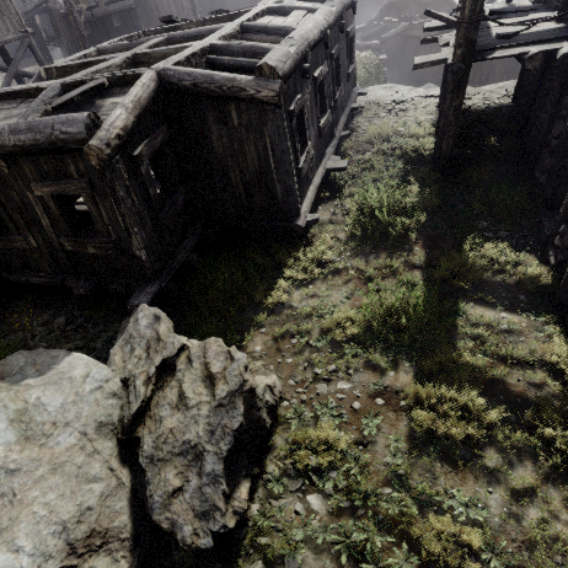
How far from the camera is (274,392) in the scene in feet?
17.5

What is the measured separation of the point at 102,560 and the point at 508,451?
4.93 m

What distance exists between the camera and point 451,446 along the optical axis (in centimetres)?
505

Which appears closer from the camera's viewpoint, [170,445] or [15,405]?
[170,445]

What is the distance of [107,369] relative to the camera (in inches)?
211

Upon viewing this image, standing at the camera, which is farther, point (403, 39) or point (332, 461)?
point (403, 39)

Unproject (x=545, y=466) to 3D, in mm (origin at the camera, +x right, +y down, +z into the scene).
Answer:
(2978, 2123, 4625)

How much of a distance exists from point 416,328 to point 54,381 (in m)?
5.42

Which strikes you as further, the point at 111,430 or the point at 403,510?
the point at 111,430

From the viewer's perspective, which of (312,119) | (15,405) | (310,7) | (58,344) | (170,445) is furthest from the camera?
(310,7)

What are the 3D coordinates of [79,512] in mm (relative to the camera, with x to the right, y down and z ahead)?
(-2270, 2531, 3964)

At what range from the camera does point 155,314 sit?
19.6ft

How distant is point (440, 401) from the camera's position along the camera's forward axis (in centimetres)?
553

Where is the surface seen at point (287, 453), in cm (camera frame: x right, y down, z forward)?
(3, 231, 518)

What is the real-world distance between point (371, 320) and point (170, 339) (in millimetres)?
3339

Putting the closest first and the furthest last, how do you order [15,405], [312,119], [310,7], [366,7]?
[15,405] < [312,119] < [310,7] < [366,7]

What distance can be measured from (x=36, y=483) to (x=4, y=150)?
5.70 m

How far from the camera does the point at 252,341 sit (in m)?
6.89

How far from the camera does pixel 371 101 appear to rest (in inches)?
655

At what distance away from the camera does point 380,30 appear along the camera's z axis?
32507 mm

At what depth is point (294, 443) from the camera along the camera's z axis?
521cm

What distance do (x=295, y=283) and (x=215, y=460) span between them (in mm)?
4367

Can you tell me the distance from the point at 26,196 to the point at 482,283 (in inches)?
338
